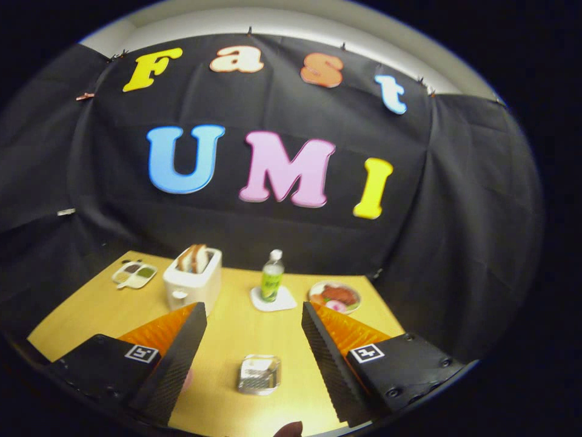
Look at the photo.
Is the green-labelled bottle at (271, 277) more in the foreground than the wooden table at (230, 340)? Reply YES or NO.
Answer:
NO.
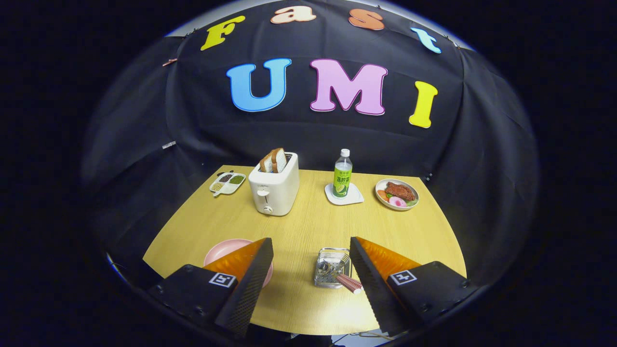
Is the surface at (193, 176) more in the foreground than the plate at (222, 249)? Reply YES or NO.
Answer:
NO.
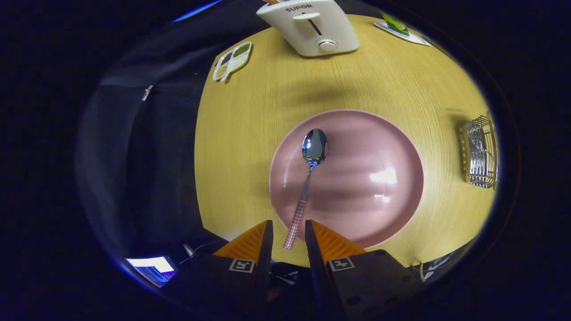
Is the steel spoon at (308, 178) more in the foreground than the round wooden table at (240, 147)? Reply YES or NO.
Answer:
YES.
